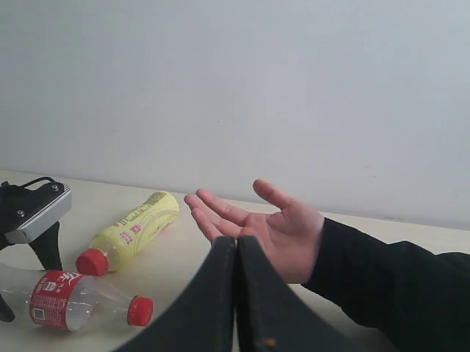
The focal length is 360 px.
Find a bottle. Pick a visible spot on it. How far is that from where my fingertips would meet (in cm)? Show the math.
Where the fingertips would meet: pixel (232, 258), depth ~ 12.0 cm
Bottle: pixel (114, 245), depth ~ 51.3 cm
Ahead = object depth - fingertip depth = 51.3 - 12.0 = 39.3 cm
Right of the fingertips ~ -16.7 cm
Down from the fingertips ~ 8.6 cm
Total distance = sqrt(ahead**2 + right**2 + down**2) = sqrt(39.3**2 + (-16.7)**2 + 8.6**2) = 43.6 cm
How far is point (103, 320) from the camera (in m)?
0.44
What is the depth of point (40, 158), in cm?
83.6
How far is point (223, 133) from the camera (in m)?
0.72
